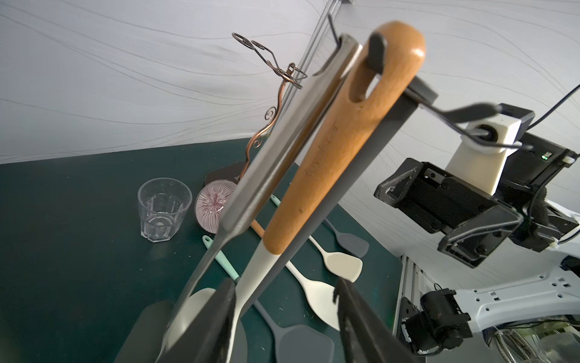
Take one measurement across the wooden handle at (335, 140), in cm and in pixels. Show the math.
True span ≈ 11.7 cm
Edges: (265, 247), (412, 27)
Span in the image = sqrt((412 - 265)^2 + (247 - 27)^2) = 265 px
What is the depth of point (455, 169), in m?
0.246
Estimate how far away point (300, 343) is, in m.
0.366
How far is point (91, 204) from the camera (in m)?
0.372
